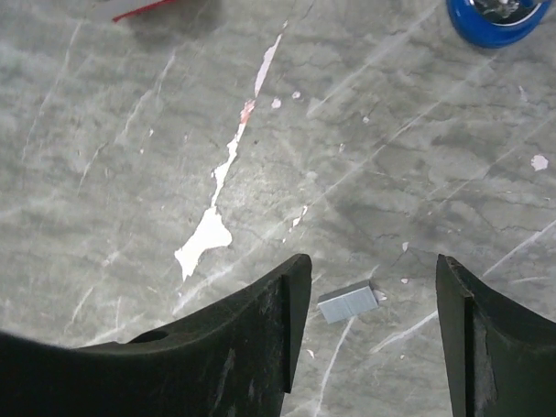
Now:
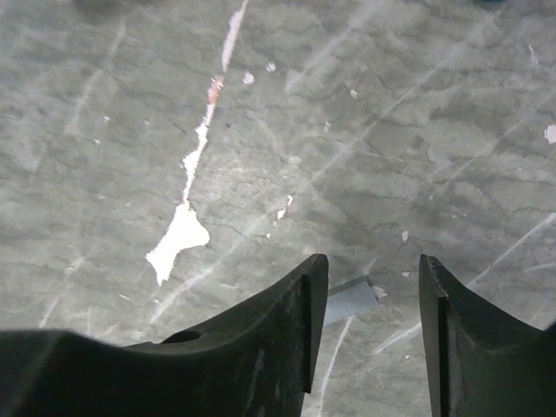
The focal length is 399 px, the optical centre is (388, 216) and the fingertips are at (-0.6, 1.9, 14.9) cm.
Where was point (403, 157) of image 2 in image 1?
[406, 176]
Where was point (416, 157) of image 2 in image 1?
[418, 177]
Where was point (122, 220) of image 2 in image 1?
[156, 220]
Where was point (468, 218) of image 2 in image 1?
[462, 233]
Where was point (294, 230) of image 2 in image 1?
[307, 236]
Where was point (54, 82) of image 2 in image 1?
[110, 99]
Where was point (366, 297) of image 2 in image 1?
[367, 299]
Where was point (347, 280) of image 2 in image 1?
[351, 284]
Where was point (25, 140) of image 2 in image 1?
[80, 147]
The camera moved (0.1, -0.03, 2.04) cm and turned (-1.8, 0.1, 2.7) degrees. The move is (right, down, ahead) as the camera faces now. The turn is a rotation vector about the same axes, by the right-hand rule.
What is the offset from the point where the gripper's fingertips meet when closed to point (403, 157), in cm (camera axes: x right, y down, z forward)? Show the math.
Same point in image 1: (406, 176)
Lens distortion: small
Without the rotation = (406, 176) rotated by (1.8, -0.1, -2.7) degrees = (403, 163)
Disparity in y = 163 − 157 = 6 px, too small to triangulate
Estimated depth ≈ 14.9 cm
Right of the camera = (x − centre x) × depth / focal length = (403 − 388) × 14.9 / 399 = 0.6 cm
Down from the camera = (y − centre y) × depth / focal length = (157 − 216) × 14.9 / 399 = -2.2 cm
From the fingertips = (right, down, depth) − fingertips = (0.6, -2.2, 14.9) − (-0.6, 1.9, 14.9) = (1.2, -4.1, 0.0) cm
If I closed now, would that point be between the fingertips? no
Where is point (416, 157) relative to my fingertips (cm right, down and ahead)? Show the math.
Same point in image 1: (418, 177)
Lens distortion: small
Without the rotation = (418, 177) rotated by (1.8, -0.1, -2.7) degrees = (415, 163)
Disparity in y = 163 − 157 = 6 px, too small to triangulate
Estimated depth ≈ 14.9 cm
Right of the camera = (x − centre x) × depth / focal length = (416 − 388) × 14.9 / 399 = 1.0 cm
Down from the camera = (y − centre y) × depth / focal length = (157 − 216) × 14.9 / 399 = -2.2 cm
From the fingertips = (right, down, depth) − fingertips = (1.0, -2.2, 14.9) − (-0.6, 1.9, 14.9) = (1.6, -4.1, 0.0) cm
If I closed now, would that point be between the fingertips? no
